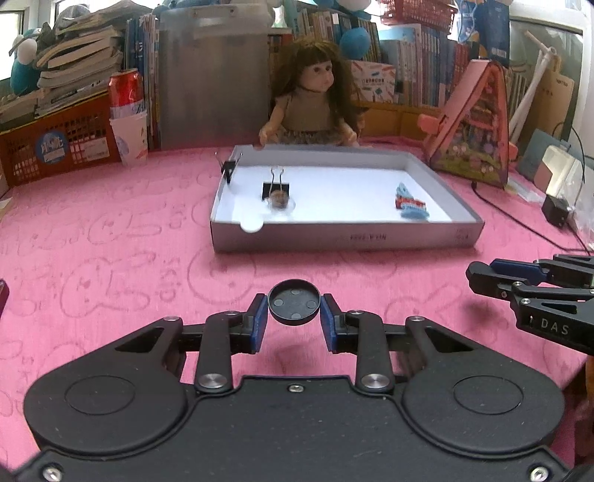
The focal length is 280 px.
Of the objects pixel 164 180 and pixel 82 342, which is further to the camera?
pixel 164 180

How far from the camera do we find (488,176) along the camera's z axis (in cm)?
45.5

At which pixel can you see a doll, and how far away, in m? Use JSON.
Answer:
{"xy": [316, 100], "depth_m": 0.472}

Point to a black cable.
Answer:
(520, 223)

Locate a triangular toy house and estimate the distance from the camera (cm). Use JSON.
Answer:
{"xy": [472, 137], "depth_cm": 43.8}

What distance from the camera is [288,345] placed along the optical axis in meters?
0.184

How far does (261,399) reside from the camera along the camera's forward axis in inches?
2.15

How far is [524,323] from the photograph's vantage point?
12.5 centimetres

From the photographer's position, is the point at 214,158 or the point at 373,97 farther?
the point at 373,97

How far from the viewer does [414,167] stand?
1.429 ft

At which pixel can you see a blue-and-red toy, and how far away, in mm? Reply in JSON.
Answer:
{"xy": [410, 204], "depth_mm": 329}

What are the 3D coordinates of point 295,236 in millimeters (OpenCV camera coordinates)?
(-1, 3, 254)

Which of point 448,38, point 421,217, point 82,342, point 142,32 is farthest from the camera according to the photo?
point 448,38

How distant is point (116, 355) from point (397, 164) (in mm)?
485

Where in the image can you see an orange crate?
(56, 145)

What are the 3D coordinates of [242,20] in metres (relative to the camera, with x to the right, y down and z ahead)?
(-0.108, -0.434, 0.432)

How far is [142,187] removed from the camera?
37.2 centimetres

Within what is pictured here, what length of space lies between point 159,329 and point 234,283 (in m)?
0.142

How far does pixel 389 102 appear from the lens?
22.87 inches

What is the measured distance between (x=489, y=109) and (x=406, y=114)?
231 mm

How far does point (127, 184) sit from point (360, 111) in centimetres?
47.1

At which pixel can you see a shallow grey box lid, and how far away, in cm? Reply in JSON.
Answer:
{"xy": [345, 235], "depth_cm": 25.8}

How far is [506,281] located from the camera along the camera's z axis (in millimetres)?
166
